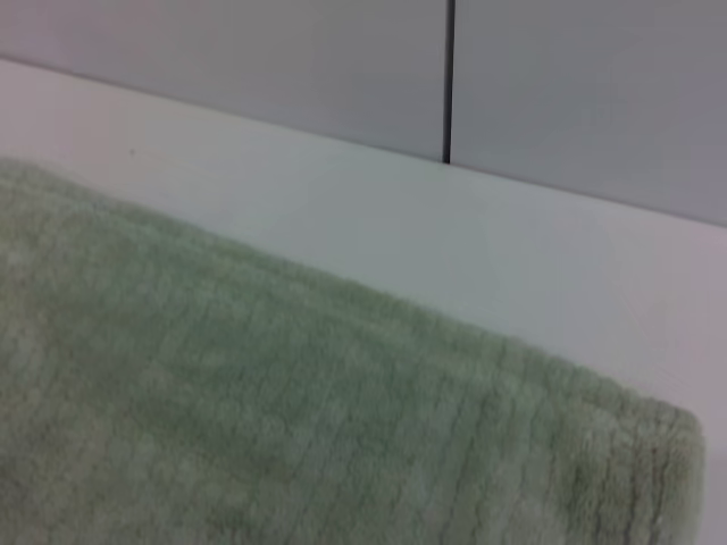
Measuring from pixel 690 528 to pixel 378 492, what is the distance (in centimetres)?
8.9

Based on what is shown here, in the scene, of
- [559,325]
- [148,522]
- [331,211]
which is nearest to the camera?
[148,522]

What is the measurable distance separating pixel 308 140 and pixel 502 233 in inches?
3.93

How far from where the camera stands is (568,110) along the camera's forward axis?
25.4 cm

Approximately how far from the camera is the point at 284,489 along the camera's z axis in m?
0.212

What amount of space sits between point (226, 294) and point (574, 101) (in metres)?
0.146

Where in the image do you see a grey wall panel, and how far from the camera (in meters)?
[228,58], 0.302 meters

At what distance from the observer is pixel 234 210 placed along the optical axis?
0.937 ft

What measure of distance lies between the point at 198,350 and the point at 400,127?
0.126 meters

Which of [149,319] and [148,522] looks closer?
[148,522]

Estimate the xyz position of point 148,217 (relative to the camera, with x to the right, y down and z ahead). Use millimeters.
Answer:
(-91, -23, 282)

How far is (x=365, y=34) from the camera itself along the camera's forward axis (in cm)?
26.6

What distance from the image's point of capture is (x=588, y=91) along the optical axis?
0.246 m

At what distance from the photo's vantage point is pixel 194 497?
0.212 metres

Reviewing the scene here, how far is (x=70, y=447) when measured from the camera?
224 millimetres

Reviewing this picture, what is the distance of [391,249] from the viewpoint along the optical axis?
0.268 m

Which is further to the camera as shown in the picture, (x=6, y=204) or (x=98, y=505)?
(x=6, y=204)

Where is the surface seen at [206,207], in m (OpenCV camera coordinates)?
(-0.069, -0.028, 0.287)
